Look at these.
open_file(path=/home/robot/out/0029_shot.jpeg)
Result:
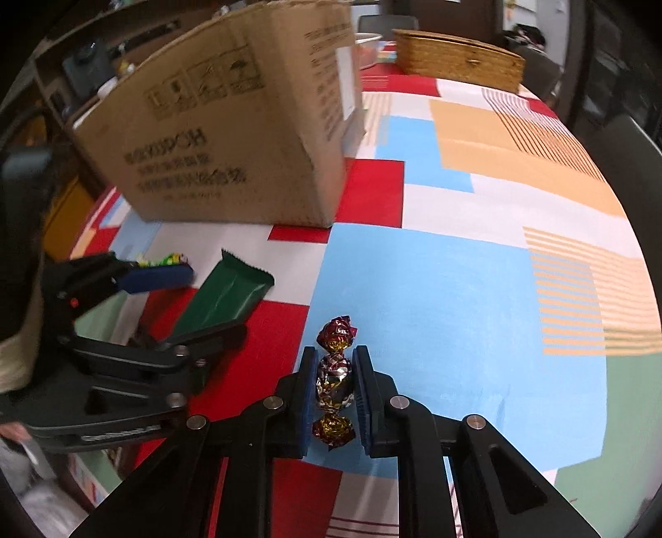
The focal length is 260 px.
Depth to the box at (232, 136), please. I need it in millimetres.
Looks like 114mm.
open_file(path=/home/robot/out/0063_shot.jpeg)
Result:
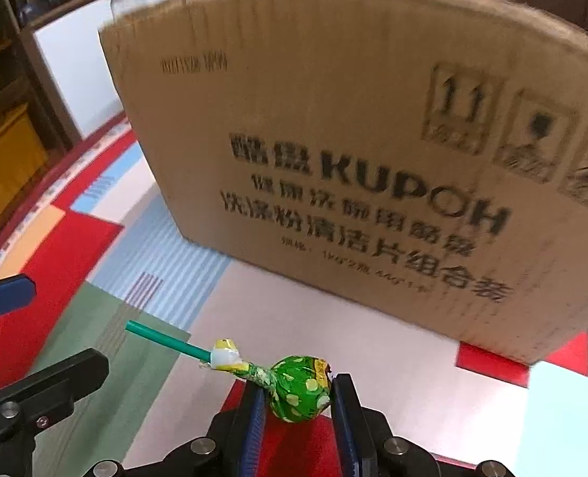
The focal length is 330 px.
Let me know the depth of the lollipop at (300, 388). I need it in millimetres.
I'd estimate 97mm.
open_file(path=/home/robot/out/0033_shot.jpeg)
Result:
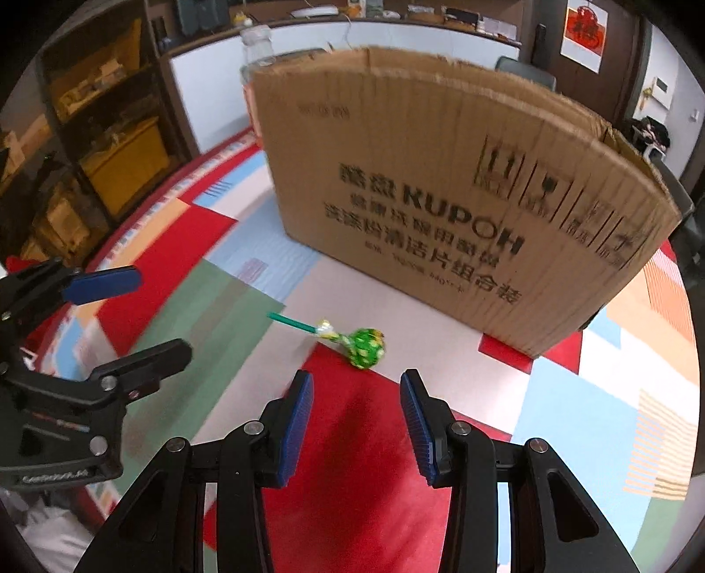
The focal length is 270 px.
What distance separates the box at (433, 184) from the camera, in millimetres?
I'd say 113mm.
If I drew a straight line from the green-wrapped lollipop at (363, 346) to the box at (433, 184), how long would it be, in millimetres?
Roughly 99mm in a straight line.
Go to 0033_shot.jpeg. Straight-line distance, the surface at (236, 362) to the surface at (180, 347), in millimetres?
75mm
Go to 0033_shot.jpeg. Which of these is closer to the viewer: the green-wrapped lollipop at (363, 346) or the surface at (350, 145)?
The surface at (350, 145) is nearer the lens.
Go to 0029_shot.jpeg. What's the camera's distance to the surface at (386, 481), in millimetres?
100mm.
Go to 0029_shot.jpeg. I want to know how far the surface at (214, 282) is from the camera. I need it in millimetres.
Somewhere near 162mm.
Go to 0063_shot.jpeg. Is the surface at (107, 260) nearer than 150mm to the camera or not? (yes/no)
no
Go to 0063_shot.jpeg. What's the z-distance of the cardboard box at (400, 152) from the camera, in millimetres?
Depth: 93mm.
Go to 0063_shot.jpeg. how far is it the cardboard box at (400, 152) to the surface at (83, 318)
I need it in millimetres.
About 216mm.
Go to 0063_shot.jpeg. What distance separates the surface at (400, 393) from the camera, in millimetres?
Approximately 141mm.
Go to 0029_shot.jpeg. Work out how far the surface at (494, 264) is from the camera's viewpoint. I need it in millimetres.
The surface at (494, 264) sits about 148mm away.
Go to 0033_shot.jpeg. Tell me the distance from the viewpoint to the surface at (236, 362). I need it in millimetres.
179mm from the camera.
